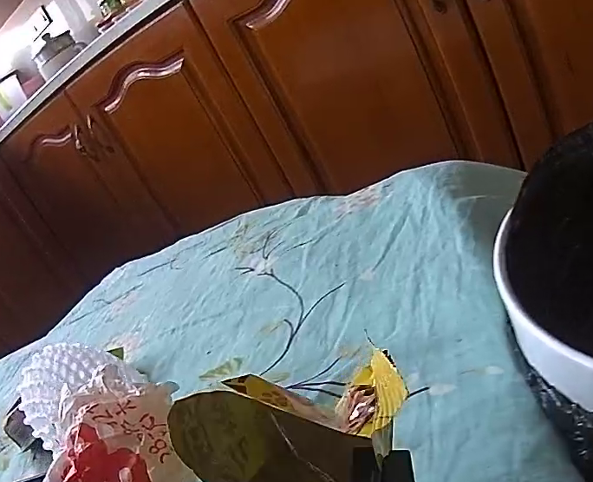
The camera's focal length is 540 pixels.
Q1. Is point (531,474) more in the foreground than point (178,170)? Return a boolean.
A1. true

Q2. Which one is closer up, point (441,104) or point (563,23)? Use a full sentence.
A2. Looking at point (441,104) and point (563,23), what sits nearer the lens is point (563,23).

Q3. Camera-to-point (74,128) range? Use a full sentence.
A3. Relative to the camera, point (74,128) sits at a depth of 124.6 centimetres.

Q4. Hey, which is nearer the camera, point (542,260) or point (266,427)? Use a full sentence.
A4. The nearer to the camera, of point (542,260) and point (266,427), is point (266,427).

Q5. Checking: how far is point (531,474) from point (441,104)? Use a full sentence.
A5. Going straight from point (531,474) to point (441,104) covers 75.5 centimetres.

